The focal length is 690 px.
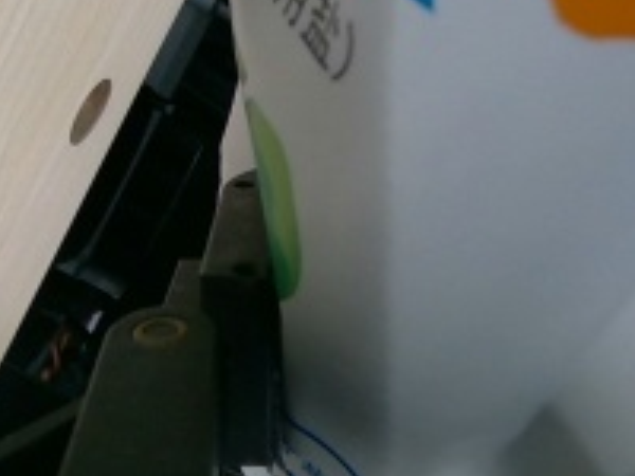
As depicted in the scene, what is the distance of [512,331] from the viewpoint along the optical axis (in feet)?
0.202

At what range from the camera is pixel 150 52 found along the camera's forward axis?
50.3 centimetres

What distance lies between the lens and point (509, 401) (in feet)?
0.219

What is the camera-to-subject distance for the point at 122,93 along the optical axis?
0.490m

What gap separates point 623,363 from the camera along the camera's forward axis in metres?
0.059

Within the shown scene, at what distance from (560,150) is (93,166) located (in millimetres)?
505

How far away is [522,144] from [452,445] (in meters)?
0.035

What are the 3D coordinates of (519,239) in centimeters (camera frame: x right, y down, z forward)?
(1.6, 0.0, 5.6)

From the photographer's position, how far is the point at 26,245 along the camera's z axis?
0.465 m

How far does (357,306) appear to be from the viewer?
0.224 ft

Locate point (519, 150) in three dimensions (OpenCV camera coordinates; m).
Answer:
(0.015, -0.007, 0.052)

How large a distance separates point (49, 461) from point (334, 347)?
0.101 feet

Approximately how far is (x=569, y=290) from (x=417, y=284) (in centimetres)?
1.3

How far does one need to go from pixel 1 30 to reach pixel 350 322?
0.867 ft

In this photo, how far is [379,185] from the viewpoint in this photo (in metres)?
0.059

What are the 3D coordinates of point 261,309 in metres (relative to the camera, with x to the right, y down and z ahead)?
(-0.007, 0.008, 0.084)

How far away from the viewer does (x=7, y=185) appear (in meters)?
0.376

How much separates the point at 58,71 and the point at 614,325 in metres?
0.352
